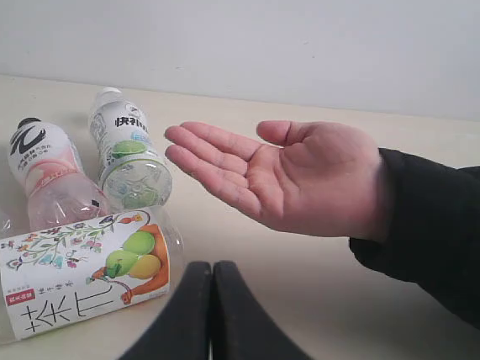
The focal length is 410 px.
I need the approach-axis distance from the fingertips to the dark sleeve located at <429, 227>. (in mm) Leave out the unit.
110
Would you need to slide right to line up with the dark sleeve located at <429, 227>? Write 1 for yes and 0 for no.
1
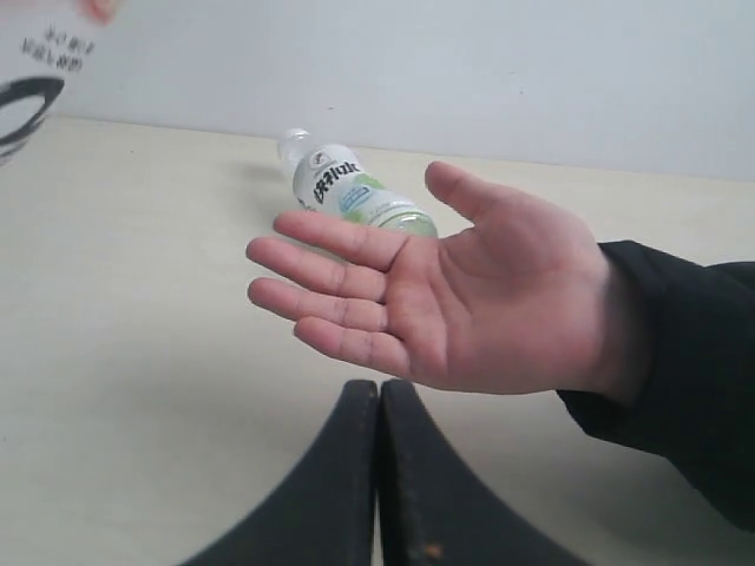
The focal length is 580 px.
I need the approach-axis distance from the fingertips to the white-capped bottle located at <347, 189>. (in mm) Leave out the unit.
319
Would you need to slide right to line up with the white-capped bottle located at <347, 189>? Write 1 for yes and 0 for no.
0
